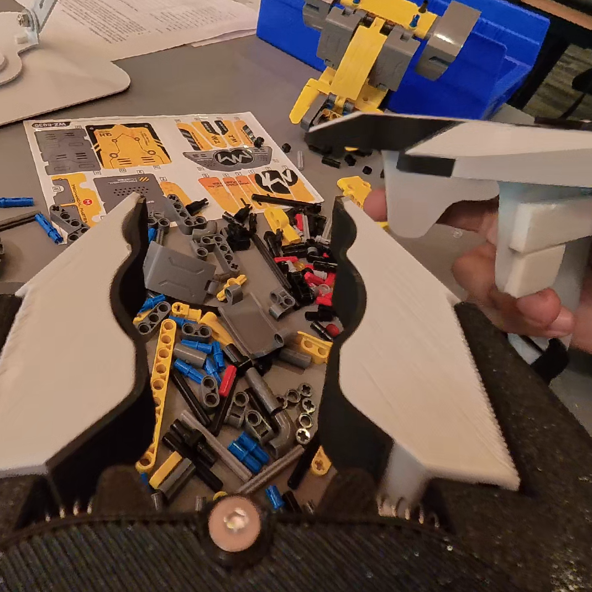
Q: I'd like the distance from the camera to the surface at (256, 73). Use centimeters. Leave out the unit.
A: 45.2
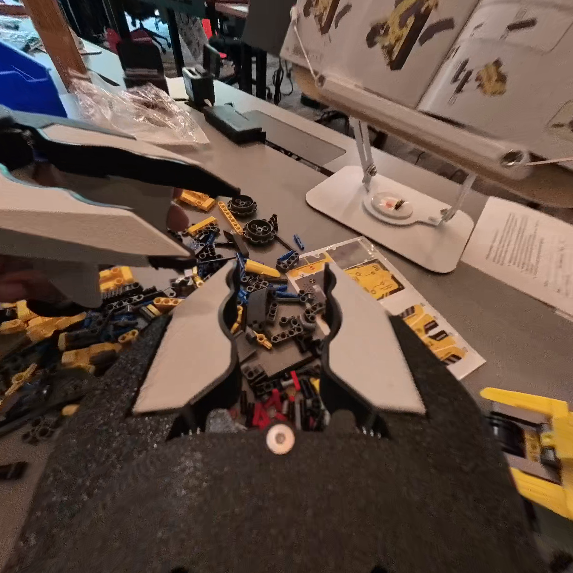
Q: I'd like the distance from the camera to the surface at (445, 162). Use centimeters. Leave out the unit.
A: 225.1
